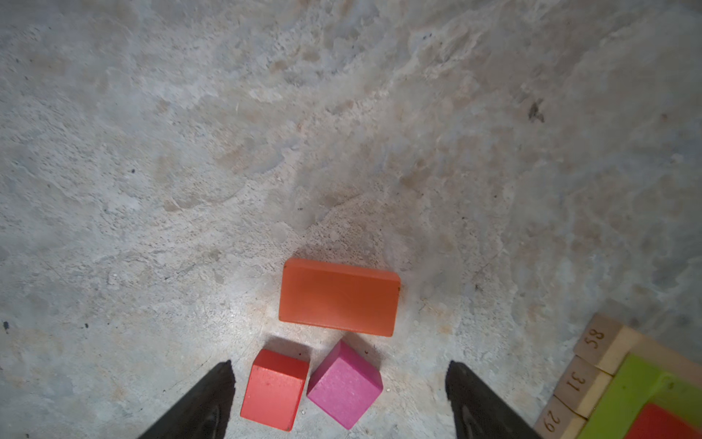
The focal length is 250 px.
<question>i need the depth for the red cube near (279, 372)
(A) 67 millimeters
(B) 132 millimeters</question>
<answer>(B)</answer>
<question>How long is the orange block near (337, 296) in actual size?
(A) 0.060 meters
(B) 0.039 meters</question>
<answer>(A)</answer>
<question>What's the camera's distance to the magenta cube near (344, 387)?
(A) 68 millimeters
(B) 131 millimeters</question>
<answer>(B)</answer>
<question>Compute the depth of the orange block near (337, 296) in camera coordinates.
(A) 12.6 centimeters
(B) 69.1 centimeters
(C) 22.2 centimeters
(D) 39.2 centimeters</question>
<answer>(A)</answer>
